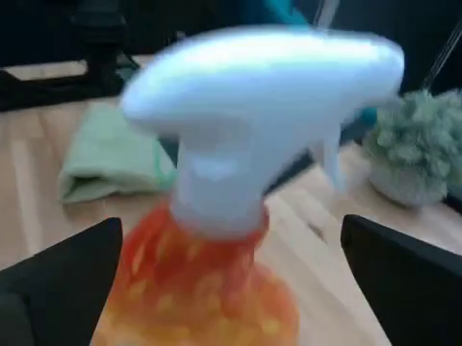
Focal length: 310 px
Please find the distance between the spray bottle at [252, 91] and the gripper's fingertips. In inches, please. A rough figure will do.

2

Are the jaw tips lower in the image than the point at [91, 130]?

yes

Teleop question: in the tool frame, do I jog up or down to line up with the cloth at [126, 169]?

down

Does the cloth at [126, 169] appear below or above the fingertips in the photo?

above

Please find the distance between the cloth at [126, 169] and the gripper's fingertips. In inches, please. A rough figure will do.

12

